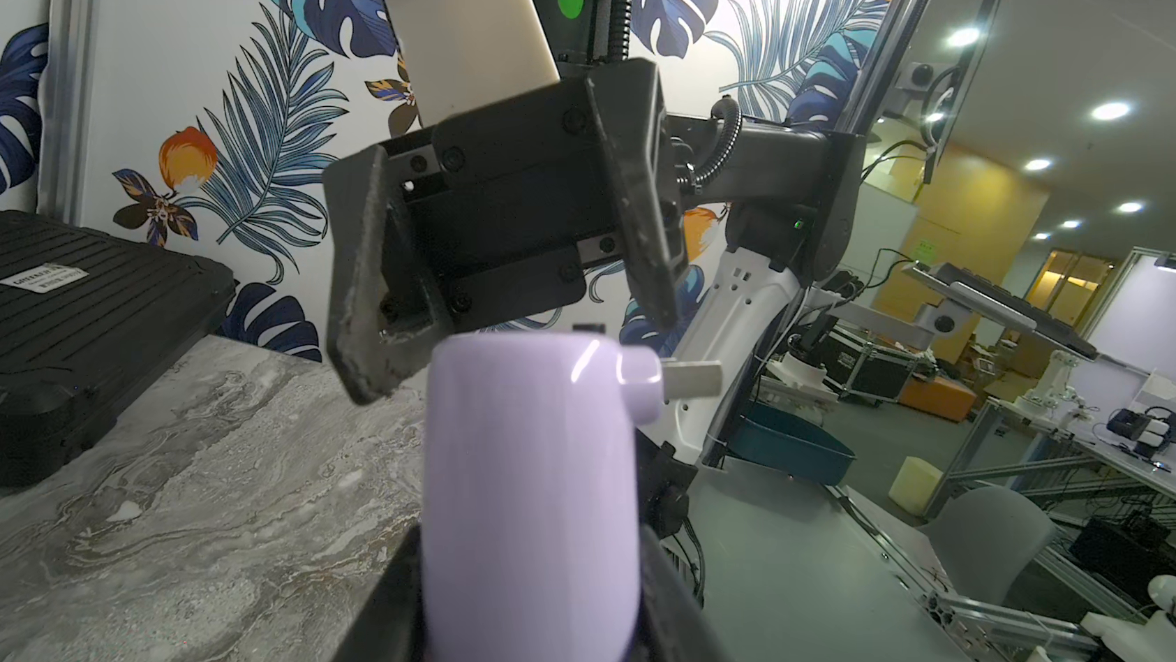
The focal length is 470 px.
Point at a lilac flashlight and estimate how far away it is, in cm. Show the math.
Position in the image: (527, 510)
Endpoints: (421, 527), (640, 535)
Span in the image = √((640 - 421)² + (535 - 527)²) = 219 px
True span ≈ 3.4 cm
Depth = focal length · true span / span in the image = 470 · 3.4 / 219 = 7.3 cm
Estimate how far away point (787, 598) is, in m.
0.54
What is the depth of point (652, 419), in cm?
8.3
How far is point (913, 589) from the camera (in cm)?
64.3
